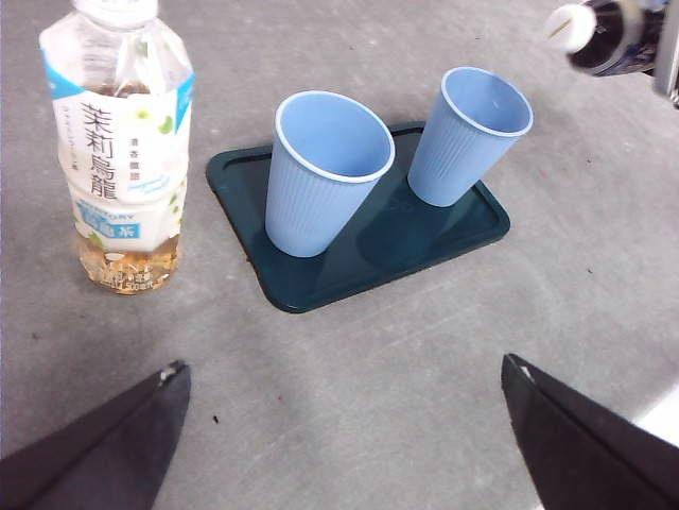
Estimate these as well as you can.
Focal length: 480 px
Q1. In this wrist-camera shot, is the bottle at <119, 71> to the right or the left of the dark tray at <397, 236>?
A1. left

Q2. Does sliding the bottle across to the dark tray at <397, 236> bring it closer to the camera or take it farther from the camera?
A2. farther

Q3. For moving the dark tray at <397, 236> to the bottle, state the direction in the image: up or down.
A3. up

